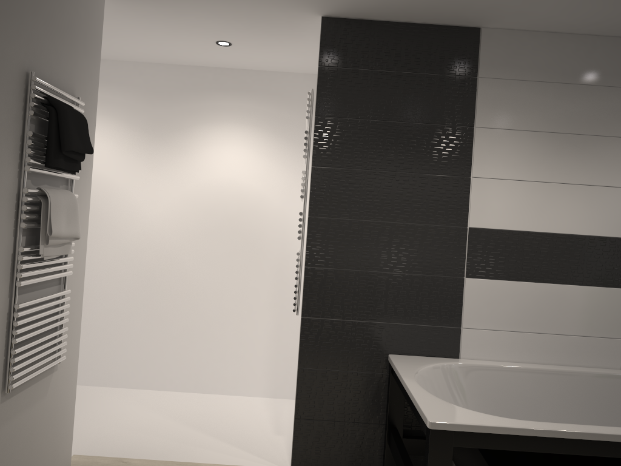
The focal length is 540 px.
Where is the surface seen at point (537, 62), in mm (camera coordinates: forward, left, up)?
(3004, -1269, 855)

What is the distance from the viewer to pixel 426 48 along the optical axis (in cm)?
300

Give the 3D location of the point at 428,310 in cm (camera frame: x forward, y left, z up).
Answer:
(298, -65, -53)

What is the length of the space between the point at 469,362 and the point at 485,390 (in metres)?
0.16

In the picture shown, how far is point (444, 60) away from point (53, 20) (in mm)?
1984

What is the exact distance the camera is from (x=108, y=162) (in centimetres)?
417

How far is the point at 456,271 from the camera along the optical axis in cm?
299

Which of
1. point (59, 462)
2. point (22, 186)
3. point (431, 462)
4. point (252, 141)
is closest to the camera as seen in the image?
point (431, 462)

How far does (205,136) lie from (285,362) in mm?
1858

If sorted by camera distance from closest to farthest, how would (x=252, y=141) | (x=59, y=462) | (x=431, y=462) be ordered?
(x=431, y=462) < (x=59, y=462) < (x=252, y=141)

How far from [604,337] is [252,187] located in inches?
101

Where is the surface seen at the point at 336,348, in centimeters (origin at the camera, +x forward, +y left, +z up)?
(298, -15, -74)

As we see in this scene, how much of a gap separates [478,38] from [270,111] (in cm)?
173

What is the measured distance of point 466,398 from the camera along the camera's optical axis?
285cm

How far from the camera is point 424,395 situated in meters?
2.28

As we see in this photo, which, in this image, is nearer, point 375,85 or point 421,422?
point 421,422

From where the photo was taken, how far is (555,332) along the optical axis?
299cm

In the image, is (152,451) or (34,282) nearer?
(34,282)

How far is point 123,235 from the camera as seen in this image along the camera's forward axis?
13.7 ft

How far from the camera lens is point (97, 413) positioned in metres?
3.61

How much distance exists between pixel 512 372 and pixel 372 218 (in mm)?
1120

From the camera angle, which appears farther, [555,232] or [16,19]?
[555,232]

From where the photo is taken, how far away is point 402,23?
9.85ft
